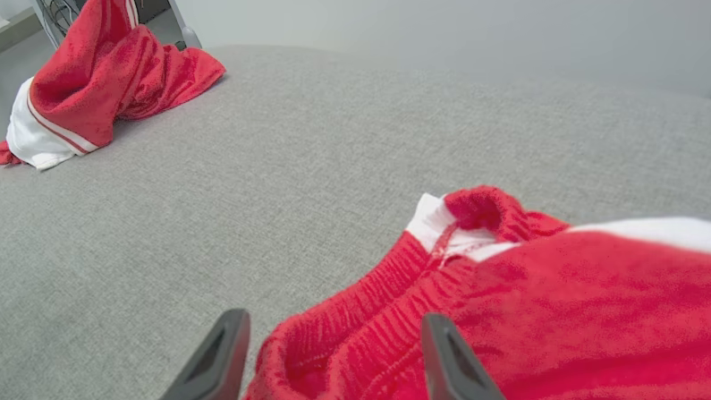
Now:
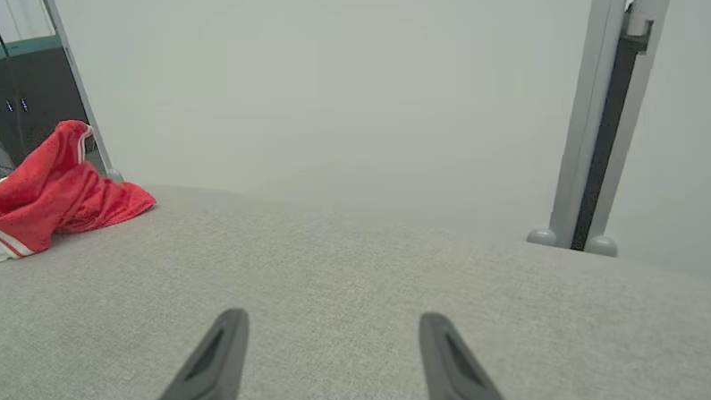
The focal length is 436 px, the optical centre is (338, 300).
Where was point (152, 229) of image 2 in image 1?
[222, 109]
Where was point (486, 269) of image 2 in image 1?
[691, 159]
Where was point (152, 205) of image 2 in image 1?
[222, 75]
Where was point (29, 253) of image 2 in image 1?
[92, 149]
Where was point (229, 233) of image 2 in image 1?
[313, 109]
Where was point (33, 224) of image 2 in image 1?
[90, 113]
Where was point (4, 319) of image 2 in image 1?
[69, 234]
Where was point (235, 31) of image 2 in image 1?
out of view
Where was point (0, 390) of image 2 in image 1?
[66, 329]
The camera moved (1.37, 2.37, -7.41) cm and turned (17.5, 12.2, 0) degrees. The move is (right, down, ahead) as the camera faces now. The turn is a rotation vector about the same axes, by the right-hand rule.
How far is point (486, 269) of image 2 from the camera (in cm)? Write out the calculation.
In image 1: (691, 159)
Lens distortion: too large to triangulate
Depth ~ 31.9 cm
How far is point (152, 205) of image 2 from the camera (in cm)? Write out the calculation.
In image 1: (222, 75)
Lens distortion: small
Corrected for the turn = (222, 75) rotated by (-17.5, -12.2, 0) degrees = (133, 214)
Disparity in x = 133 - 152 = -19 px
Pixels from centre = 133 - 338 = -205 px
Depth = (focal length * move right - pixels from centre * move ahead) / disparity = (436 * 1.37 - (-205) * (-7.41)) / (-19) = (597.32 - 1519.05) / (-19) = -921.73 / (-19) = 48.5 cm
